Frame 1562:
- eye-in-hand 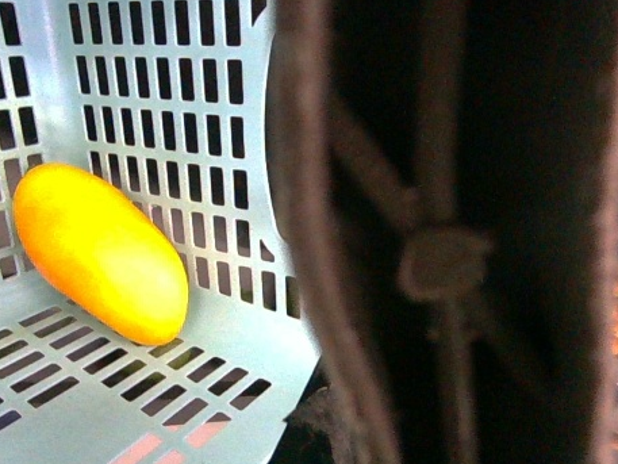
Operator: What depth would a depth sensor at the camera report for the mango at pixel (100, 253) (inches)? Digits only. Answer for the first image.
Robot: 10.8
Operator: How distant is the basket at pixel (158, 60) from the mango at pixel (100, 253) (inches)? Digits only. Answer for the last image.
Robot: 4.1
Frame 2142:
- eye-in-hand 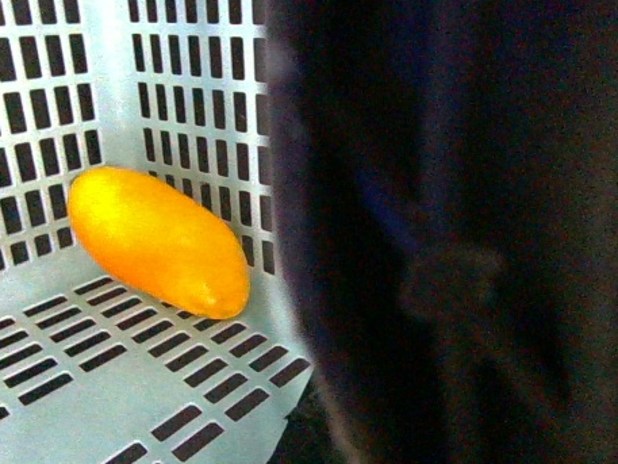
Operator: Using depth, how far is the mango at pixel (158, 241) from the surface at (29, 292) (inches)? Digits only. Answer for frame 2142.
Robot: 3.5
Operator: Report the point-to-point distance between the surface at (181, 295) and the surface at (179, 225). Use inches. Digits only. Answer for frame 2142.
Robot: 1.5
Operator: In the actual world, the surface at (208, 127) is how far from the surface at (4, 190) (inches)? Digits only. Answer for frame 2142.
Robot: 4.6
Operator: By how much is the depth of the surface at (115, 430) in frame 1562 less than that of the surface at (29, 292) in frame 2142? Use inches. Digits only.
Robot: 2.6
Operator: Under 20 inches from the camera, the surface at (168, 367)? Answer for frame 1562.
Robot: yes
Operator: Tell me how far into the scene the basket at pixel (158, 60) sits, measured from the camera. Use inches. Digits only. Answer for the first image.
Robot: 11.1
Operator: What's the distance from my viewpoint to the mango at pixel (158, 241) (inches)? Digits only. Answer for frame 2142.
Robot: 11.6
